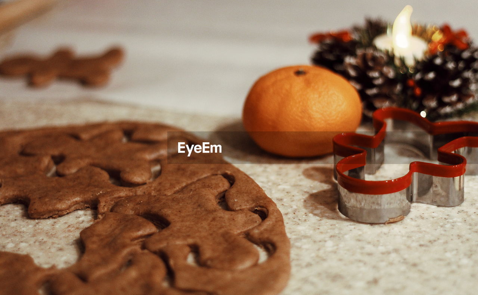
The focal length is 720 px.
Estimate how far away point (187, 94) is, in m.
0.565
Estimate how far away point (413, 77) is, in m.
0.450
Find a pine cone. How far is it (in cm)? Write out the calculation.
Location: (373, 78)
Opposite edges: (358, 49), (387, 106)
Apparent size = sqrt((387 - 358)^2 + (106 - 49)^2) = 64 px
True size: about 4.0 cm
Depth = focal length * true size / apparent size = 720 * 4.0 / 64 = 45.0 cm
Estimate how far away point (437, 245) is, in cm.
34.3
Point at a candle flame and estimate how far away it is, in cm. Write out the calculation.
Location: (402, 28)
Opposite edges: (399, 47), (406, 5)
Apparent size = sqrt((406 - 399)^2 + (47 - 5)^2) = 43 px
True size: about 2.8 cm
Depth = focal length * true size / apparent size = 720 * 2.8 / 43 = 46.9 cm
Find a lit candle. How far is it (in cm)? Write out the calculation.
Location: (402, 39)
Opposite edges: (394, 19), (413, 64)
Apparent size = sqrt((413 - 394)^2 + (64 - 19)^2) = 49 px
True size: about 3.2 cm
Depth = focal length * true size / apparent size = 720 * 3.2 / 49 = 47.0 cm
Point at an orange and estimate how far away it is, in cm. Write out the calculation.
Location: (300, 110)
Opposite edges: (242, 119), (360, 102)
Apparent size = sqrt((360 - 242)^2 + (119 - 102)^2) = 119 px
True size: about 6.8 cm
Depth = focal length * true size / apparent size = 720 * 6.8 / 119 = 41.1 cm
